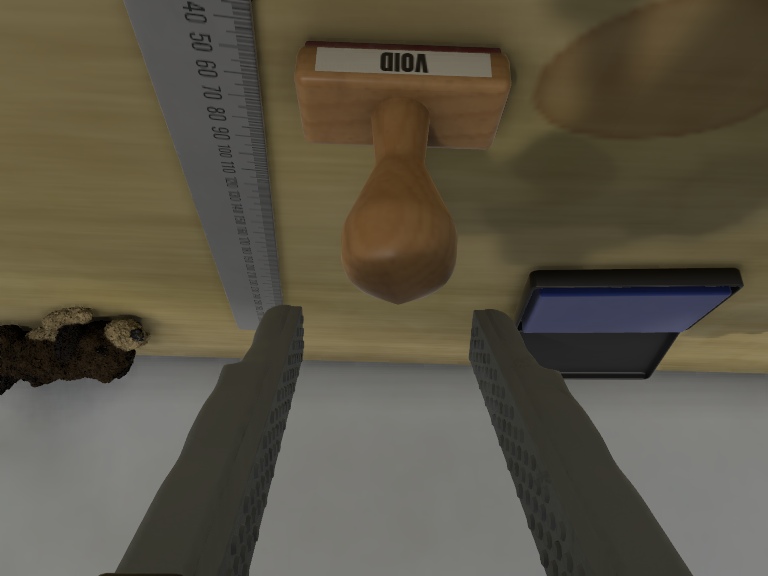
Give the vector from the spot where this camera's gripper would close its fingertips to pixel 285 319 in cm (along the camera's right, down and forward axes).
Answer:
(-2.9, -0.5, -1.5)

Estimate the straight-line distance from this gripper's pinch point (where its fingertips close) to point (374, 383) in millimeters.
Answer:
301

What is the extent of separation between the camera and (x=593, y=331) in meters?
0.34

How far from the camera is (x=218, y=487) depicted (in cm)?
8.8

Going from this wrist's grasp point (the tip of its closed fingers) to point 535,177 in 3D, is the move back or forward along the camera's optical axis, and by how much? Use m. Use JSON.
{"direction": "forward", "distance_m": 0.050}

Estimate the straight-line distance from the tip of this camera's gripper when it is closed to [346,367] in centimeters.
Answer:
30.5

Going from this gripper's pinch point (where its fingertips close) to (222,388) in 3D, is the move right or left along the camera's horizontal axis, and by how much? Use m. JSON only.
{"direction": "left", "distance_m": 0.036}

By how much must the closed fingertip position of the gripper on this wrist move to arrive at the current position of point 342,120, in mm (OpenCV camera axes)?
(-14, -65, -3)

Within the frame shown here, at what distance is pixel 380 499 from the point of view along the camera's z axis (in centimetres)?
42.3

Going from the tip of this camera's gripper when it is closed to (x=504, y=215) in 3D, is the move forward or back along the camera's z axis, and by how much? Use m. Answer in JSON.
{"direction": "forward", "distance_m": 0.076}

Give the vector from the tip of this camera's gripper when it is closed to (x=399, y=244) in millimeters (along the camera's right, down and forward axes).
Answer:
(3, -24, -38)

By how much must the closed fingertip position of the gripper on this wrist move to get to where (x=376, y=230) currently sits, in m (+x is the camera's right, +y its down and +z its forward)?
(-0.003, -0.028, -0.036)

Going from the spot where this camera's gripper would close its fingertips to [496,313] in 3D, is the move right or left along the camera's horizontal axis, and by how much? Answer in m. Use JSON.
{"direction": "right", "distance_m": 0.033}

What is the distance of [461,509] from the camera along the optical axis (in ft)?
1.38

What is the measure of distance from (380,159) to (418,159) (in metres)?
0.01

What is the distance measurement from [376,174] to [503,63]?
0.05 meters

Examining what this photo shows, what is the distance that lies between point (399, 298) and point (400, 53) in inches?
2.82

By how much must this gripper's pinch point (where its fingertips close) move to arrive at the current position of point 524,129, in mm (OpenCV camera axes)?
(49, -70, 24)

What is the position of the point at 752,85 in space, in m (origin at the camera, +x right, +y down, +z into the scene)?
(0.117, -0.064, 0.170)

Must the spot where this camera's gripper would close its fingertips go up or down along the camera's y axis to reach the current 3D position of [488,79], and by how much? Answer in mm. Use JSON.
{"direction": "up", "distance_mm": 72}
